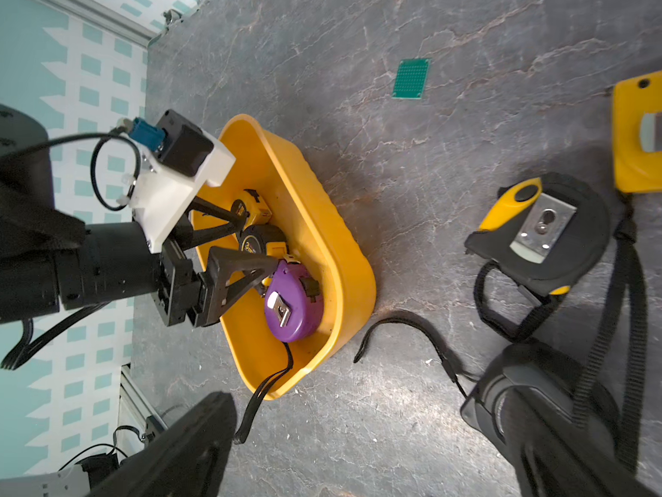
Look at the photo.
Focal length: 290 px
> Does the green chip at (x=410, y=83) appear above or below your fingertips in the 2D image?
above
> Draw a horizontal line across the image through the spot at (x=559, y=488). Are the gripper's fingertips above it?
yes
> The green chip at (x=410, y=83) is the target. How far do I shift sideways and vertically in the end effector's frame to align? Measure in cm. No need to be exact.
3 centimetres right and 10 centimetres up
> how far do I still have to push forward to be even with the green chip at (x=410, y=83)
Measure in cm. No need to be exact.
22 centimetres
